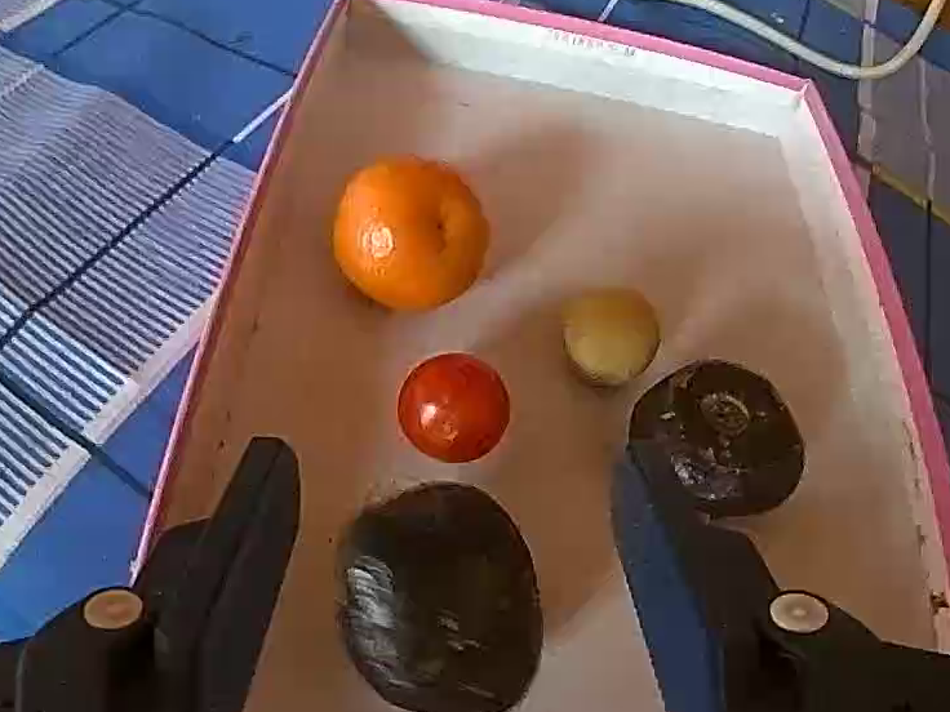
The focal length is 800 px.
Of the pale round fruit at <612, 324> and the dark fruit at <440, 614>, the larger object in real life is the dark fruit.
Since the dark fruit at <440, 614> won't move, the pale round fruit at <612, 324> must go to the left in the image to meet it.
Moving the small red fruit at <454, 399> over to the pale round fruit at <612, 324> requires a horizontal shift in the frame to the right.
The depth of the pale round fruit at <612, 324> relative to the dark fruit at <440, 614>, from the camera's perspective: farther.
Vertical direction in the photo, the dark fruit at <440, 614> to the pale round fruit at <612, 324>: up.
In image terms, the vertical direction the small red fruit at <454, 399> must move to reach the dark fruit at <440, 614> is down.
